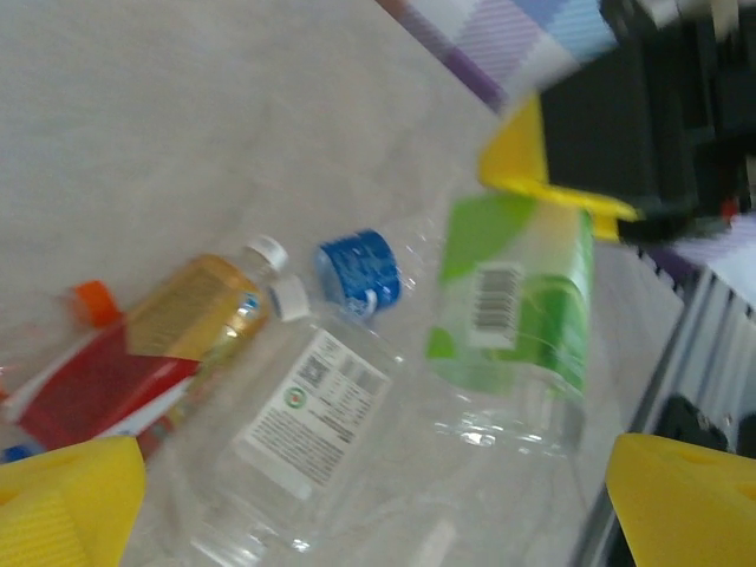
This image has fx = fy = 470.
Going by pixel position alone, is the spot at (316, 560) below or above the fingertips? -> below
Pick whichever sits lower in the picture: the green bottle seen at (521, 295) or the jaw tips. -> the jaw tips
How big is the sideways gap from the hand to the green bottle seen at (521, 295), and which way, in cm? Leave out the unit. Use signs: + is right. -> 5.5
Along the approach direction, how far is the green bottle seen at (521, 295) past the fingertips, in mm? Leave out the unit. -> 83
